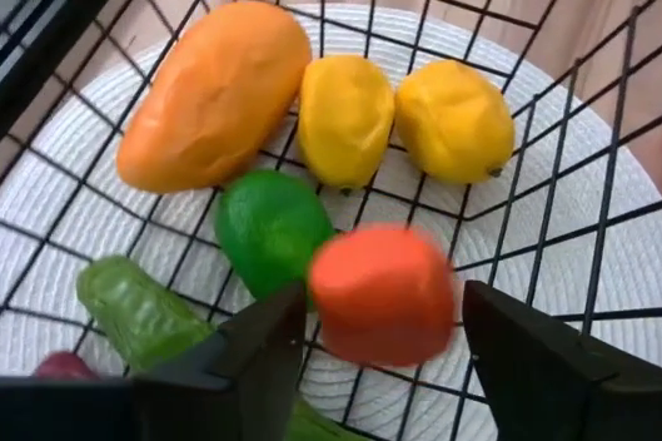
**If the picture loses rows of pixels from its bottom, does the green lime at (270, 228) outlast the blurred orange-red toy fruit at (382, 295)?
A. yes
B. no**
A

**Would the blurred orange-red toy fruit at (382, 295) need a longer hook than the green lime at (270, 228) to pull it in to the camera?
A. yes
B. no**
B

